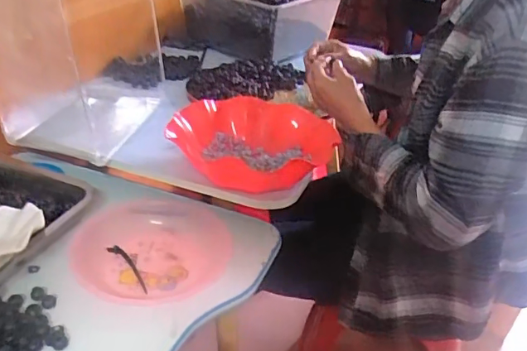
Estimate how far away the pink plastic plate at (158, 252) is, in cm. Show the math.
Opposite edges: (69, 250), (232, 250)
Actual size ≈ 21.1 cm
Apparent size = 232 - 69 = 163 px
Focal length ≈ 490 px
Distance = focal length × actual size / apparent size = 490 × 21.1 / 163 = 63.4 cm
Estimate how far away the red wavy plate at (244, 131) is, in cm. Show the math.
Opposite edges: (164, 129), (331, 158)
Actual size ≈ 24.3 cm
Apparent size = √((331 - 164)² + (158 - 129)²) = 169 px
Distance = focal length × actual size / apparent size = 490 × 24.3 / 169 = 70.5 cm
